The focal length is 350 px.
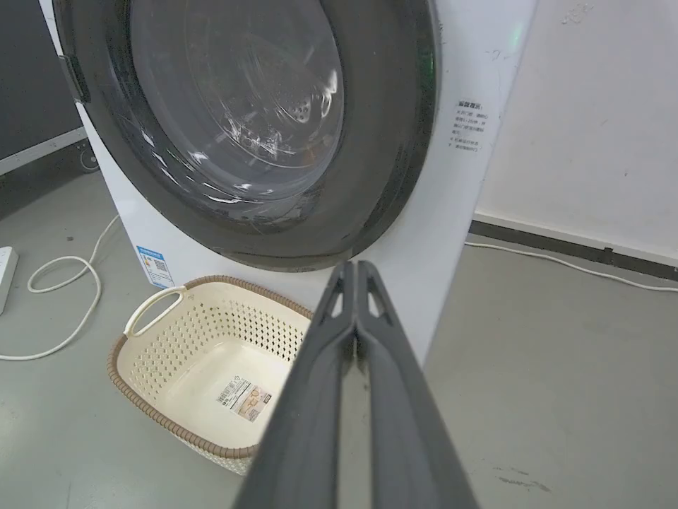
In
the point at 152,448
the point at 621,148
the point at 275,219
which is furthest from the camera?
the point at 621,148

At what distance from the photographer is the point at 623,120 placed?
69.9 centimetres

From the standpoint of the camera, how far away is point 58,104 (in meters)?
1.04

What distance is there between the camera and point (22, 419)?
568 mm

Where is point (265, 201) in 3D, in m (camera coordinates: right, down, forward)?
(-0.103, -0.075, 0.488)

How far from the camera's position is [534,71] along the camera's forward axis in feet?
2.35

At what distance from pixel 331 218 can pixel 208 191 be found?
8.13 inches

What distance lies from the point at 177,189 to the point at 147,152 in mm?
65

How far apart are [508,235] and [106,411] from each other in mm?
994

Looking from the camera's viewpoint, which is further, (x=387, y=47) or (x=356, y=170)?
(x=356, y=170)

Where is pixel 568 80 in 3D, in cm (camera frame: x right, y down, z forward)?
(48.3, -36.8, 70.0)

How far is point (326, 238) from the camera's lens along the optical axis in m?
0.43

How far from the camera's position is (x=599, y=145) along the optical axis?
0.74 metres

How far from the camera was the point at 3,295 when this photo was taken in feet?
2.51

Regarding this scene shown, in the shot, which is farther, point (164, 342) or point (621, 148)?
point (621, 148)

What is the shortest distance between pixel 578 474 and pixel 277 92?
711 millimetres

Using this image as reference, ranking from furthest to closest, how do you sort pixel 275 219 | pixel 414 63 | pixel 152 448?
pixel 152 448 → pixel 275 219 → pixel 414 63

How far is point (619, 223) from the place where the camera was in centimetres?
81.5

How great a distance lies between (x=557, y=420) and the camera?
0.58 m

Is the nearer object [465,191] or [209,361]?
[465,191]

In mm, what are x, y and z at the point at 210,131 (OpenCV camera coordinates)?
(-190, -182, 511)

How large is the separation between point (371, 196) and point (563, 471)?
53.1cm

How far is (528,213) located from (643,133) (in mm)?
289
